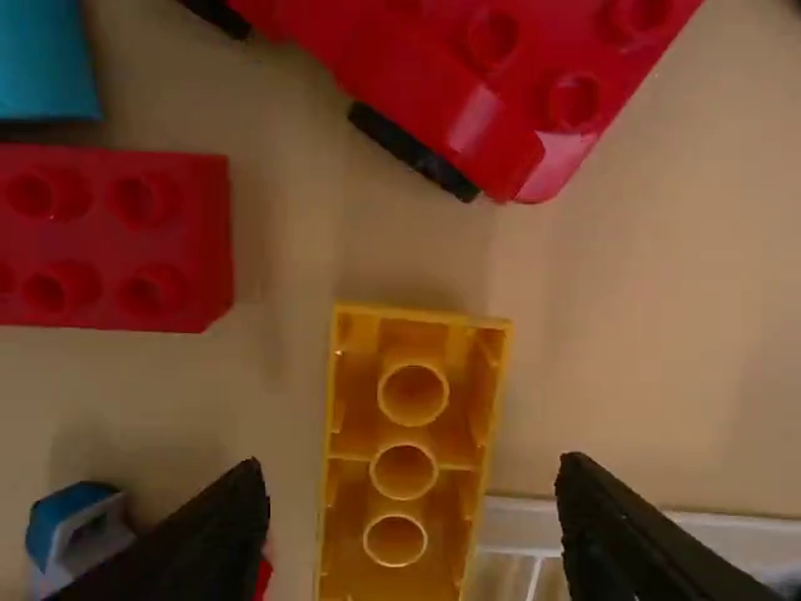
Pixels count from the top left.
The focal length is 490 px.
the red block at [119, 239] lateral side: left
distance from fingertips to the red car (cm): 7
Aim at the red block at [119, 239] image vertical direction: up
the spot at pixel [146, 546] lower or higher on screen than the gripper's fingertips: lower
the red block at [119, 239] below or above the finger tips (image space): above
